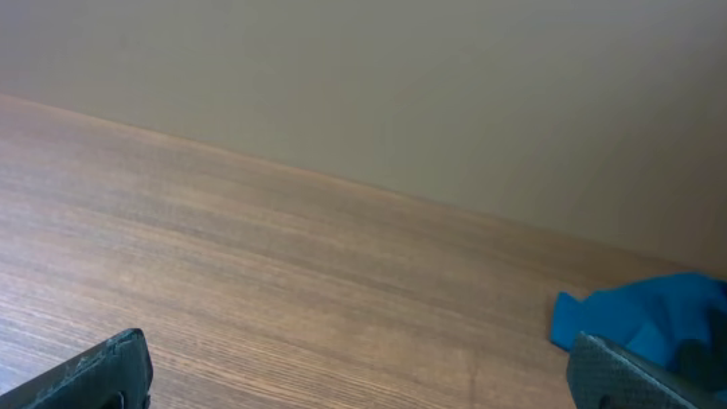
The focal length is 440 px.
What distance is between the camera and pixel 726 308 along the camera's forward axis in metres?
0.448

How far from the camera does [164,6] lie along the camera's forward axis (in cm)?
56.7

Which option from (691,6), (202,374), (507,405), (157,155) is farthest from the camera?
(157,155)

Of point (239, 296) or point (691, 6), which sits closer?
point (239, 296)

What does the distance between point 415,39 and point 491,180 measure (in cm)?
21.3

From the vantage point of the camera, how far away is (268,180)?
22.94 inches

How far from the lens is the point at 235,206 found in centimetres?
50.7

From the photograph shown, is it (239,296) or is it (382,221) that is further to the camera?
(382,221)

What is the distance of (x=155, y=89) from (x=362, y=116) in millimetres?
303

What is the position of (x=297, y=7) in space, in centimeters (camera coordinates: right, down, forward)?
(-8.2, -24.7, 53.8)

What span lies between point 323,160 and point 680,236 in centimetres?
50.1

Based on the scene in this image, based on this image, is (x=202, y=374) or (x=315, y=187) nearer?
(x=202, y=374)

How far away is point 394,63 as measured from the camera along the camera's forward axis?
0.548 m

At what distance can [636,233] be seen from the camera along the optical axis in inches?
23.26

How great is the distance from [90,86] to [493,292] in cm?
62.9

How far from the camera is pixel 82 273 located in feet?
1.196

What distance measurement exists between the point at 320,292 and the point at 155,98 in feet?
1.376

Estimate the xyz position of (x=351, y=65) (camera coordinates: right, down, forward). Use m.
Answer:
(-0.015, -0.180, 0.558)

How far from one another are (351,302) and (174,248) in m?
0.177

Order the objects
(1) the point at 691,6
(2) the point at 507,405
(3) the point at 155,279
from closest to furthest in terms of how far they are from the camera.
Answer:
(2) the point at 507,405 → (3) the point at 155,279 → (1) the point at 691,6

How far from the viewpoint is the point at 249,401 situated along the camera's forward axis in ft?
0.958

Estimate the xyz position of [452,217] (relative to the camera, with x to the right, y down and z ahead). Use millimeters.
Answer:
(120, 17, 588)

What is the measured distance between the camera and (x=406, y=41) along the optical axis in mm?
533
